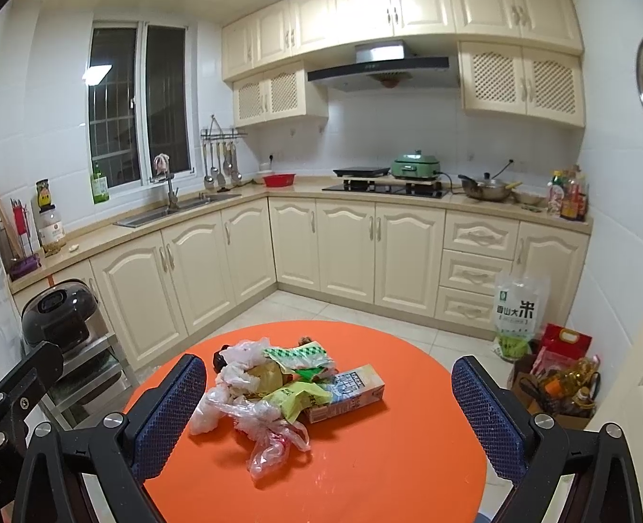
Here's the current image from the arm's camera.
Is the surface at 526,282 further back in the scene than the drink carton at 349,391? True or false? True.
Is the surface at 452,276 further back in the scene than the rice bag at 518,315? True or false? True.
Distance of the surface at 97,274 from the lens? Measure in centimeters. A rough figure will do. 108 centimeters.
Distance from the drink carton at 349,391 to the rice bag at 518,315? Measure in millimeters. ~1350 millimeters
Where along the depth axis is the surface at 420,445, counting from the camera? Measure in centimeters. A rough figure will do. Maybe 31 centimeters.
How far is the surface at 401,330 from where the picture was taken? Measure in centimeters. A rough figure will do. That's 174 centimeters.
